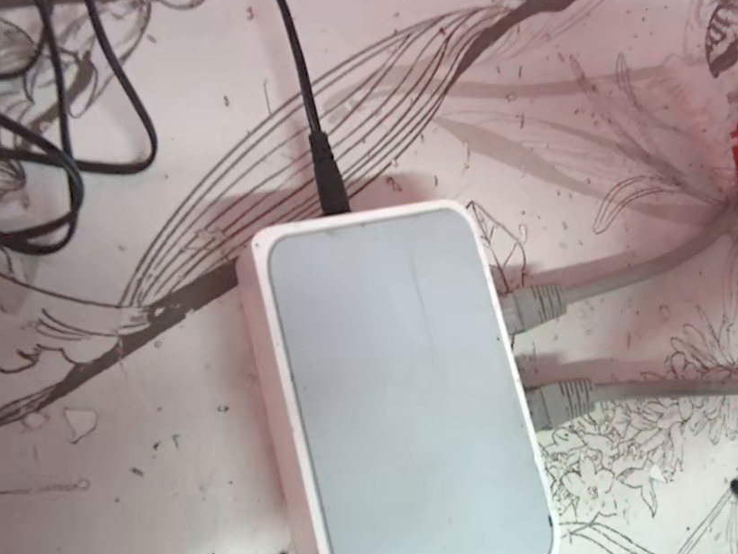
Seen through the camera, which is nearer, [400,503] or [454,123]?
[400,503]

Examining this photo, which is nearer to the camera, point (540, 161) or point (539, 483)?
point (539, 483)

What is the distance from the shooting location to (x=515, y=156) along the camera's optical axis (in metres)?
0.224

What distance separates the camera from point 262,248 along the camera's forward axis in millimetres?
158

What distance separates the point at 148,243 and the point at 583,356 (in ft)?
0.489

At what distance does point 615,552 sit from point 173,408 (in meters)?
0.151

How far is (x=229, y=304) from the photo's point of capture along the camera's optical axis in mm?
175

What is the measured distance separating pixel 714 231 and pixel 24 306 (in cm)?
25.5

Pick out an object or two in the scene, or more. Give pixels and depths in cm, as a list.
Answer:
- grey plug (561, 401): 19.4 cm

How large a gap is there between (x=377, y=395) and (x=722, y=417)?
6.33 inches

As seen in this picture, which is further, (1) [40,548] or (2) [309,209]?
(2) [309,209]

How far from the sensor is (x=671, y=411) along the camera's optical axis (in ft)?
0.748

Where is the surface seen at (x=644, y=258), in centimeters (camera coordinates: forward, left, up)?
(23.9, -11.2, 0.8)

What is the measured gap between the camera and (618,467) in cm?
21.2

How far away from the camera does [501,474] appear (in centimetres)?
17.1

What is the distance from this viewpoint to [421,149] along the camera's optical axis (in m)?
0.209

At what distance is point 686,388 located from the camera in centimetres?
23.1

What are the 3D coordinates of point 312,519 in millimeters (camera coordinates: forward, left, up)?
(149, 13, -54)
